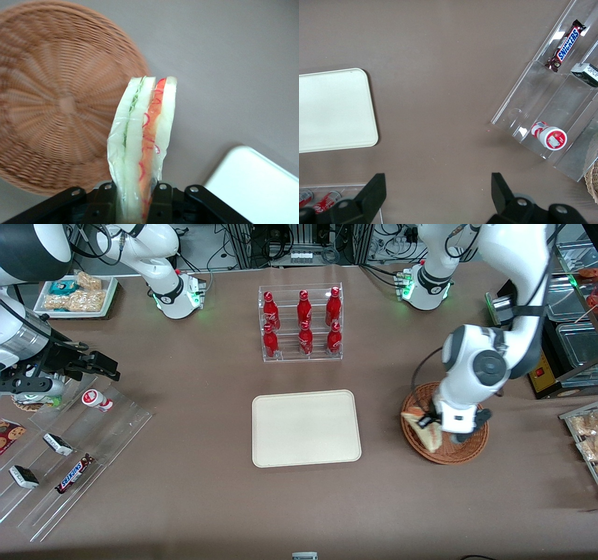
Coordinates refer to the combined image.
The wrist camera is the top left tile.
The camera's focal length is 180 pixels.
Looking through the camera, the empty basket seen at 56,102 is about 30.9 centimetres away.
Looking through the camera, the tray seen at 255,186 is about 34.6 centimetres away.
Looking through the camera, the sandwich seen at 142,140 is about 12.7 centimetres away.
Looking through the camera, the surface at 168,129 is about 13.3 centimetres away.
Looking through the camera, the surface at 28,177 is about 29.2 centimetres away.
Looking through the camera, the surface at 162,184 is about 11.9 centimetres away.
